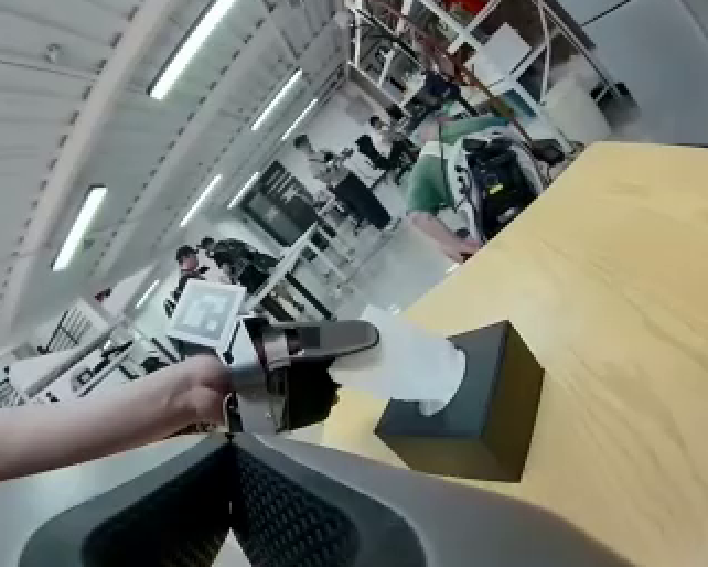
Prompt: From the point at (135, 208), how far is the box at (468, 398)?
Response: about 456.1 cm

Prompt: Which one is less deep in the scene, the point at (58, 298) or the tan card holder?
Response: not in view

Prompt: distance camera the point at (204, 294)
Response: about 29.3 cm

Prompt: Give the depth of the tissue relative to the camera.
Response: about 30.8 cm

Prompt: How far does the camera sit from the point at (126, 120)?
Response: about 234.2 cm

